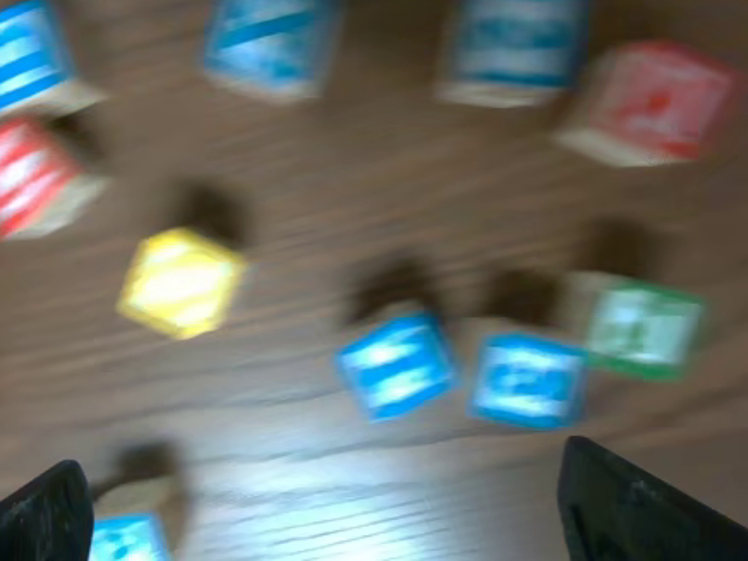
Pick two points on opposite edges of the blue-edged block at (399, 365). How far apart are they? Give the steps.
Physical size ≈ 3.2 cm
Edges: (378, 326), (420, 405)
Size in pixels = √((420 - 378)² + (405 - 326)²) = 89 px
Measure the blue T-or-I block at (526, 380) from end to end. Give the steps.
Physical size ≈ 3.5 cm
Edges: (478, 371), (579, 390)
Size in pixels = √((579 - 478)² + (390 - 371)²) = 103 px
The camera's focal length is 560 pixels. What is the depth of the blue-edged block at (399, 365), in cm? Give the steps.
Depth = focal length × physical size / size in pixels = 560 × 3.2 / 89 = 20.1 cm
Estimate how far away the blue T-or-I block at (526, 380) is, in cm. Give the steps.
Depth = focal length × physical size / size in pixels = 560 × 3.5 / 103 = 19.0 cm
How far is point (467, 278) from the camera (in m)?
0.218
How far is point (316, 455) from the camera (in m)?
0.233
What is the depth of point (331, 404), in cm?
23.0
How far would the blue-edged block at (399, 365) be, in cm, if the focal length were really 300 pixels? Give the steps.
Depth = focal length × physical size / size in pixels = 300 × 3.2 / 89 = 10.8 cm
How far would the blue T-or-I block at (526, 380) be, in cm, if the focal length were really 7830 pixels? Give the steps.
Depth = focal length × physical size / size in pixels = 7830 × 3.5 / 103 = 266.1 cm
